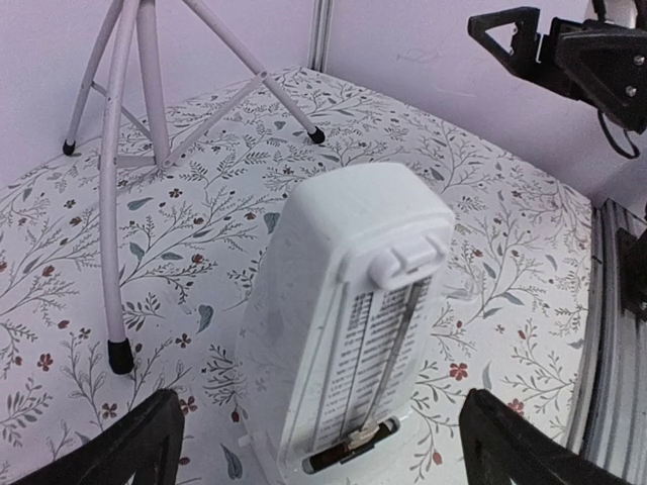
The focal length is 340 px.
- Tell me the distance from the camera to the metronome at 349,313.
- The depth is 84 millimetres.
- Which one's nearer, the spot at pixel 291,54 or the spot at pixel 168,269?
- the spot at pixel 168,269
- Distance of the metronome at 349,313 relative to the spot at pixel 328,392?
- Looks like 38 millimetres.
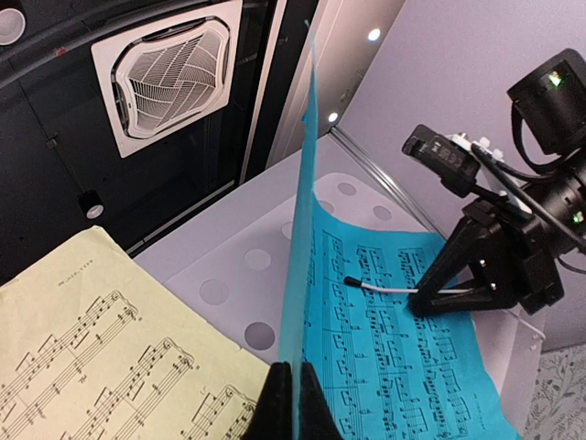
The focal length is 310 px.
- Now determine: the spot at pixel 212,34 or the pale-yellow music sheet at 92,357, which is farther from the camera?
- the spot at pixel 212,34
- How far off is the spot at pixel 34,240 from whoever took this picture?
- It's about 2284 millimetres away.
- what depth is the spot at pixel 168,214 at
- Approximately 3245 millimetres.
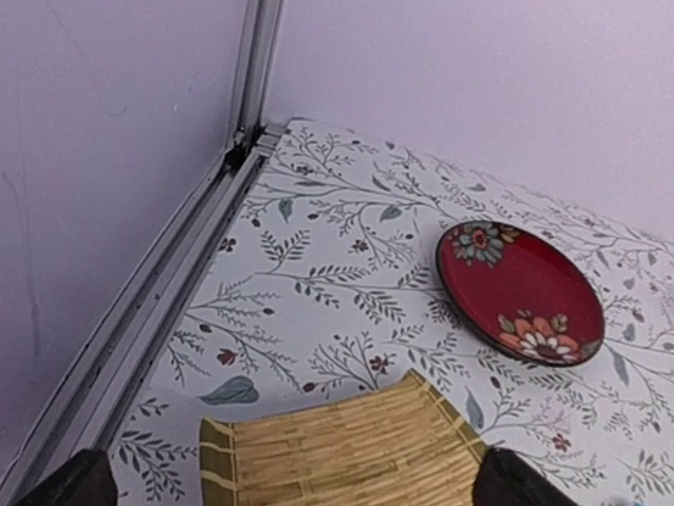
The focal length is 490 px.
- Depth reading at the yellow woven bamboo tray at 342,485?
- Maybe 224 millimetres.
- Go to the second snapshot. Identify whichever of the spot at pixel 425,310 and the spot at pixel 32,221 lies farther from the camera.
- It would be the spot at pixel 32,221.
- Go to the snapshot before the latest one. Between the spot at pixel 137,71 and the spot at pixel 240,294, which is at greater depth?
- Looks like the spot at pixel 137,71.
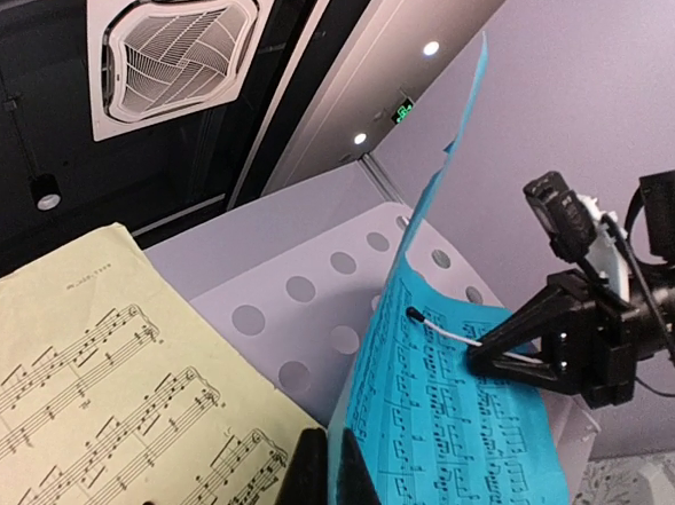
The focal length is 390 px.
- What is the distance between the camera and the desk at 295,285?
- Maybe 250 millimetres.
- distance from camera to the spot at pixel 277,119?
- Estimated at 2870 millimetres.
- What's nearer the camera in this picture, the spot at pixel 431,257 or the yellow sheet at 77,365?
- That's the yellow sheet at 77,365.
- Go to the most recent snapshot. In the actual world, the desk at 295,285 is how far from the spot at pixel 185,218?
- Approximately 3378 millimetres.
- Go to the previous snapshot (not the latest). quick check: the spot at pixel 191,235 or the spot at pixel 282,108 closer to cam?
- The nearer one is the spot at pixel 191,235.
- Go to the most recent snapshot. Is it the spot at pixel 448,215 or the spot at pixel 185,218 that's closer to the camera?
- Looks like the spot at pixel 448,215.
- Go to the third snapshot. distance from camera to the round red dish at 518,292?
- The camera is 388 millimetres from the round red dish at 518,292.
